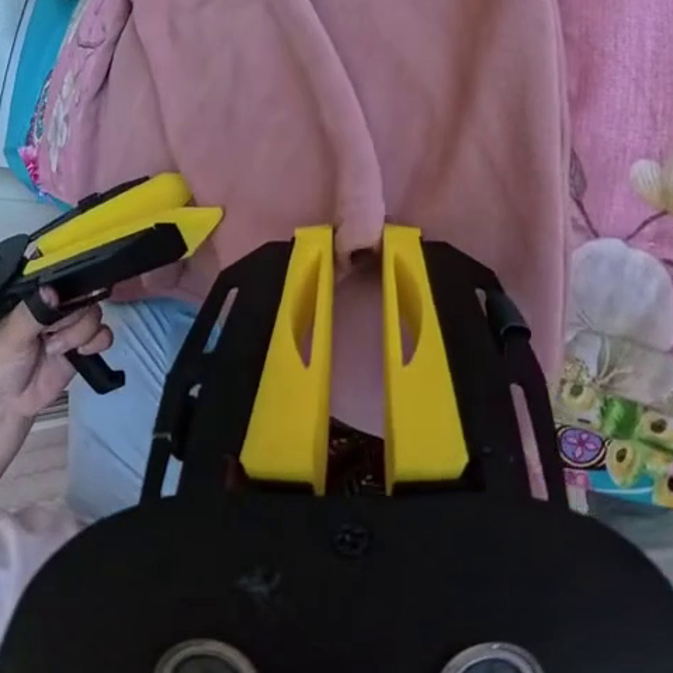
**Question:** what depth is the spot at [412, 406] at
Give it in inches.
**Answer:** Close to 2.9 in.

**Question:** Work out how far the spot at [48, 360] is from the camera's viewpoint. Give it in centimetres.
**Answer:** Maybe 21.7 cm.

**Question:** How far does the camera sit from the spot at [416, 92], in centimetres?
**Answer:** About 12.9 cm.

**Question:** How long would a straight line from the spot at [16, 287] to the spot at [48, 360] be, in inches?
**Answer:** ~2.7 in

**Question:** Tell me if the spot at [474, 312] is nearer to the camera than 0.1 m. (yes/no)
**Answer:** Yes.

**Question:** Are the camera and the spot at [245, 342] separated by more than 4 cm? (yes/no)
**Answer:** Yes.

